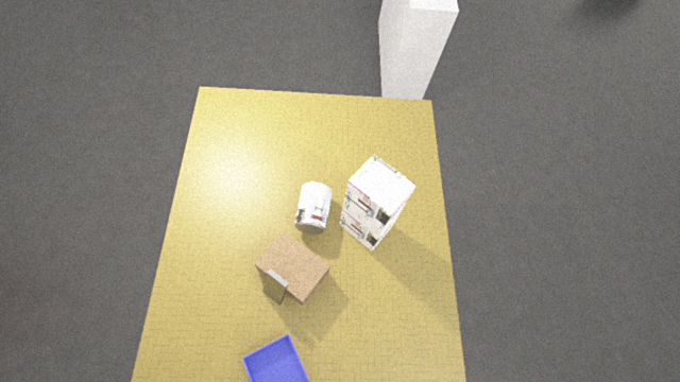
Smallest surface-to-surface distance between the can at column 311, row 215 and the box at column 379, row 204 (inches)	1.2
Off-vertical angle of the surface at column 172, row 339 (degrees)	90
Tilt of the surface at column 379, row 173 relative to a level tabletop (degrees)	0
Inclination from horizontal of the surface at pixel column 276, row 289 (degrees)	72
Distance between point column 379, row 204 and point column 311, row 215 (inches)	8.2
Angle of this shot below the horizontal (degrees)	64
